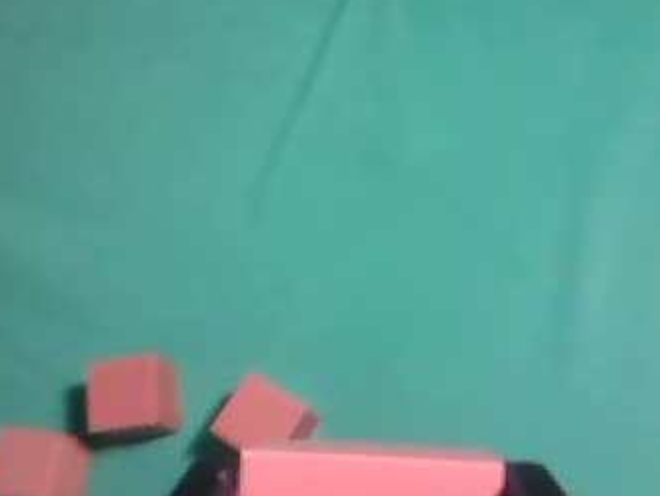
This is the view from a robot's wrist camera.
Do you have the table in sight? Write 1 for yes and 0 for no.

1

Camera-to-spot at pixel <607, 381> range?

About 16.3 inches.

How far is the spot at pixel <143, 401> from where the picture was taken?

About 16.5 inches.

